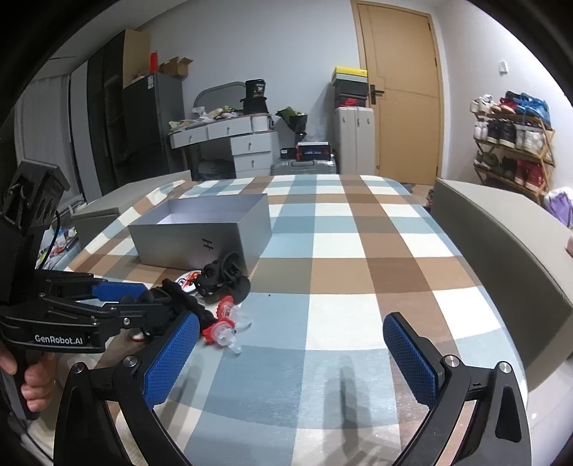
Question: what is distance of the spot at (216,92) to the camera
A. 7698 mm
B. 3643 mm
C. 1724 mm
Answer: C. 1724 mm

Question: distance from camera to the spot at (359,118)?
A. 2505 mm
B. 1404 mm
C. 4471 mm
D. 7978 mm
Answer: B. 1404 mm

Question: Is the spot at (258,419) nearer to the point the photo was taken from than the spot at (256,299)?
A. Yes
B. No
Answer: A. Yes

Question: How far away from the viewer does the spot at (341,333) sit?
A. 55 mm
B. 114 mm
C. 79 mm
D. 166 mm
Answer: D. 166 mm

